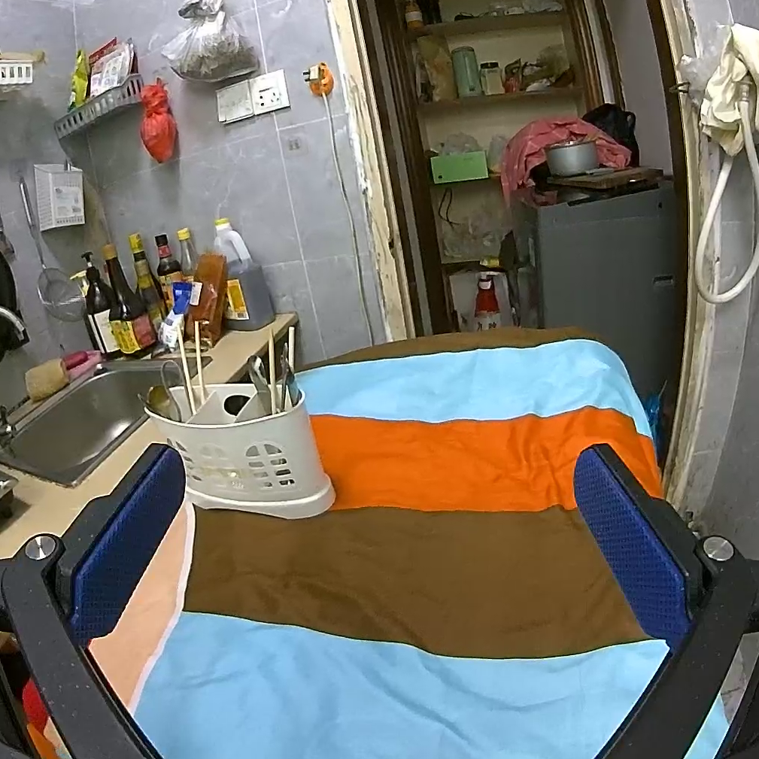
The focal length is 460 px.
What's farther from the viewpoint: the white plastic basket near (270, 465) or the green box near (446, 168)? The green box
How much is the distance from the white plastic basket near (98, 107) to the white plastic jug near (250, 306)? About 616 millimeters
